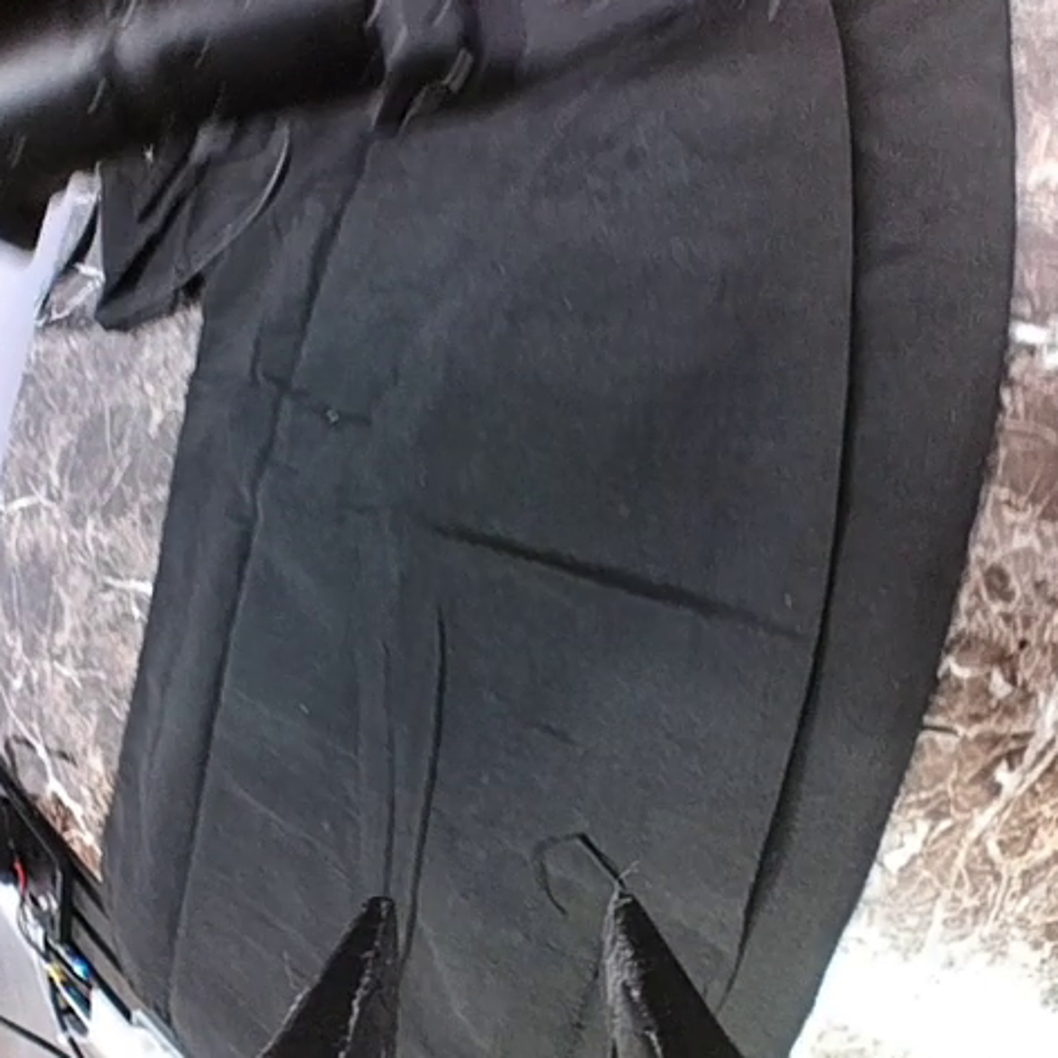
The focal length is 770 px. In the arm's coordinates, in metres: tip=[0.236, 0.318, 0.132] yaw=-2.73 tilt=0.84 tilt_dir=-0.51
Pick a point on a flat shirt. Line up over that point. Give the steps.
Flat shirt: pixel (543, 449)
Where the gripper would land: (748, 804)
Offset right in the image ≈ -0.062 m
Offset up in the image ≈ 0.108 m
Image right, in the arm's axes = (cos(yaw), sin(yaw)) = (cos(-2.73), sin(-2.73)) = (-0.916, -0.400)
Image up, in the arm's axes = (-sin(yaw), cos(yaw)) = (0.400, -0.916)
Move = offset right * image right + offset up * image up = -0.062 * (-0.916, -0.400) + 0.108 * (0.400, -0.916) = (0.100, -0.074) m
Target = tip + move = (0.236, 0.318) + (0.100, -0.074) = (0.336, 0.244) m
Length of the move = sqrt(0.100^2 + (-0.074)^2) = 0.124 m
Lined up to begin with (within 0.02 m)? 0.124 >= 0.02, so no
